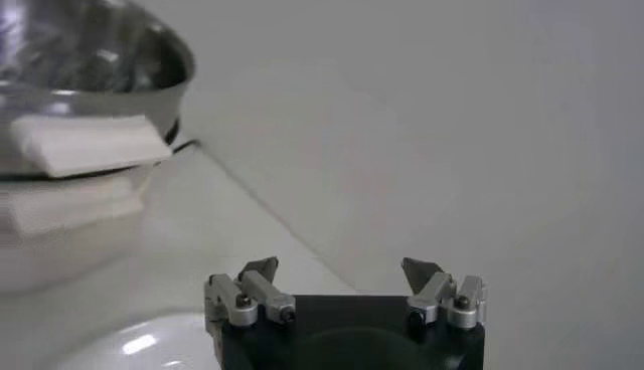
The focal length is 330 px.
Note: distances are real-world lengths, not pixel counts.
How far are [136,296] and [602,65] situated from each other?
1.752ft

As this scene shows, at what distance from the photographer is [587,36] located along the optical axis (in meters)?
0.328

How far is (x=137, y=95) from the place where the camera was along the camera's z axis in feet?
0.772

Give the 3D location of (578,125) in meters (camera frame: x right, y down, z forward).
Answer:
(0.268, -0.065, 0.346)

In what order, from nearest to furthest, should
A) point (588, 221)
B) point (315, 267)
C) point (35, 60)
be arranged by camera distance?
point (35, 60) < point (588, 221) < point (315, 267)

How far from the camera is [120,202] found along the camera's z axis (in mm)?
262

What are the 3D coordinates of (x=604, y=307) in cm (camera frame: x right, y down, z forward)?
(31.5, 13.7, 37.0)

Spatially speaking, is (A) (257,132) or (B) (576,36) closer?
(B) (576,36)

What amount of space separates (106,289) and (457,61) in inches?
18.23

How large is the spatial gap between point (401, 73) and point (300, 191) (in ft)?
0.786

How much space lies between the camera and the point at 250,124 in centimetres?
56.5

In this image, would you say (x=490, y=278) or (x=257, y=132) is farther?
(x=257, y=132)

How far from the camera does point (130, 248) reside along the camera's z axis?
0.384 m

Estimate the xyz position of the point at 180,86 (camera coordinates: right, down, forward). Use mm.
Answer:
(-120, -82, 271)

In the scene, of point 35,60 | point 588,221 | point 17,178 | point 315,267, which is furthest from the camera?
point 315,267

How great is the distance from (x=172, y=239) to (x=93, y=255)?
0.287 ft

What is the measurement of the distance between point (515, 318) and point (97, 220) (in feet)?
1.556

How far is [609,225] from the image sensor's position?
1.154 ft

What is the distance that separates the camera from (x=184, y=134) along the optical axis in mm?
603

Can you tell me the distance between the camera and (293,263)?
497 mm

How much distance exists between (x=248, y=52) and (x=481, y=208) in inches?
16.69

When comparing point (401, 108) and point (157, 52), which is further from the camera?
point (401, 108)

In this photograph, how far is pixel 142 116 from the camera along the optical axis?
24.8 centimetres
